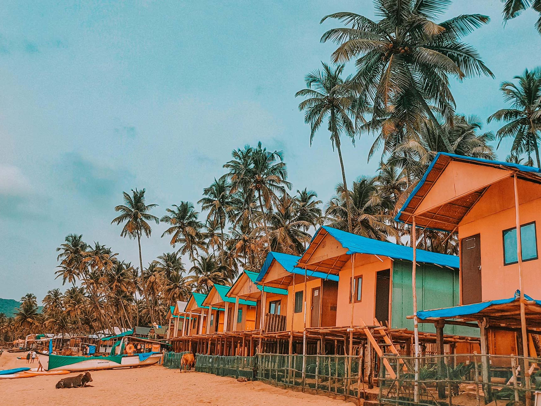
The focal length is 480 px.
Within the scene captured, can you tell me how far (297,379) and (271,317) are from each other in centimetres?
661

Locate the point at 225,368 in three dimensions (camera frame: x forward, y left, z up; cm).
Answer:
(2595, 242, -888)

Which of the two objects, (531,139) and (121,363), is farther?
(121,363)

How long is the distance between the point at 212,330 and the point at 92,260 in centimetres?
3521

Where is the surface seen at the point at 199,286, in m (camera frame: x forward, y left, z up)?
(52.94, 7.80, -9.14)

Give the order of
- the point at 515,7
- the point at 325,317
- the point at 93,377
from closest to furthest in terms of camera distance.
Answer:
the point at 515,7 → the point at 325,317 → the point at 93,377

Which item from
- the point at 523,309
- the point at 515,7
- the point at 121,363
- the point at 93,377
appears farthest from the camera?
the point at 121,363

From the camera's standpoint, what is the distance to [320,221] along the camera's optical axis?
47.3m

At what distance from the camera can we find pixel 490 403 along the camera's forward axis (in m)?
10.4

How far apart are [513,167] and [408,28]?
1259 centimetres

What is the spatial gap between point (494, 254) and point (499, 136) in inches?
774

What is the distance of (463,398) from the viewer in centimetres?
1035

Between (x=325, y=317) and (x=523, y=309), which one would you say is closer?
(x=523, y=309)

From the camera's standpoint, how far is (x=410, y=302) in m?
18.7

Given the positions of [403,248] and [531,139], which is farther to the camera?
[531,139]

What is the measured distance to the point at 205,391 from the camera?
20.3m

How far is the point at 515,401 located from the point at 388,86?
14.6m

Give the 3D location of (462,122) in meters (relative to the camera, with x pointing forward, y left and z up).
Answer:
(34.76, -14.10, 5.92)

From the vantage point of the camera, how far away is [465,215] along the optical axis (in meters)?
16.1

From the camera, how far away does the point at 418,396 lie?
11.6 meters

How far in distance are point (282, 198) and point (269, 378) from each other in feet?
89.9

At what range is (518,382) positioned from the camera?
9206mm

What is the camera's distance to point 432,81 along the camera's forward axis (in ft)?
73.0
